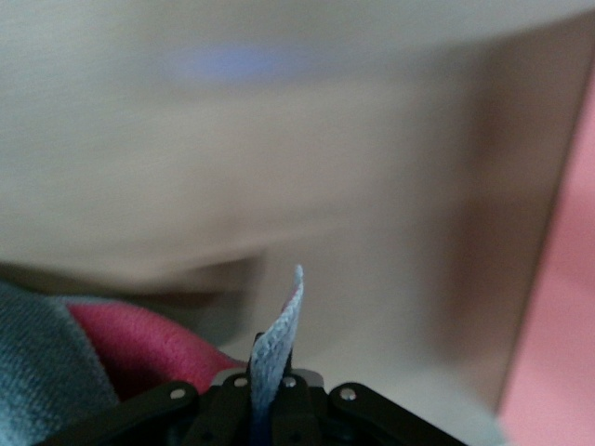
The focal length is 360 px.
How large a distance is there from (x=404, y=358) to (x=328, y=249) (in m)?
0.10

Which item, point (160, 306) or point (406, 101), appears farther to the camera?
point (160, 306)

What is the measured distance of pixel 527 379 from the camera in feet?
0.74

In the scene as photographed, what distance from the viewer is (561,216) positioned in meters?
0.18

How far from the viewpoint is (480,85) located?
146mm

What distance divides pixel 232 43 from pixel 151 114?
0.126 feet

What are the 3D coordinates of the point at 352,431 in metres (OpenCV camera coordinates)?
(0.015, 0.060, 0.103)

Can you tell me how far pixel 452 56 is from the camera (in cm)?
13.8

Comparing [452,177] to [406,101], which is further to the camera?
[452,177]

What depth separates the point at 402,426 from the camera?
3.74 inches

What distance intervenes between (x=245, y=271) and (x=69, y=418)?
8.4 centimetres

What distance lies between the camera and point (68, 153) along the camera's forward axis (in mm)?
129

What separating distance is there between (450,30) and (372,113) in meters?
0.04

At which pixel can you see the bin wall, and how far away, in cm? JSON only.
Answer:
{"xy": [566, 308], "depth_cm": 18.2}

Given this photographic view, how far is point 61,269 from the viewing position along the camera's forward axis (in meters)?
0.15

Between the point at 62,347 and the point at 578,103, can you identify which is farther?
the point at 578,103

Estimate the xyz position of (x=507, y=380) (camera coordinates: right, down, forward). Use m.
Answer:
(0.146, 0.110, 0.251)

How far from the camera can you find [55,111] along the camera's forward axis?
0.12m
